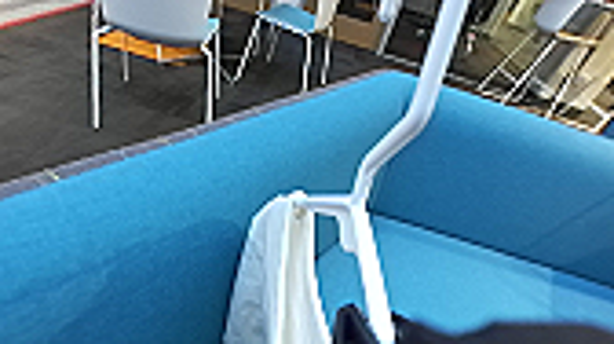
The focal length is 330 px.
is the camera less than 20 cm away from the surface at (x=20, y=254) no
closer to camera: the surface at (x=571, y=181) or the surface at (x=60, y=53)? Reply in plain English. I'd say the surface at (x=571, y=181).
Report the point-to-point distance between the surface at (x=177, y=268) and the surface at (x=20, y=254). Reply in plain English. It's about 14.6 cm.
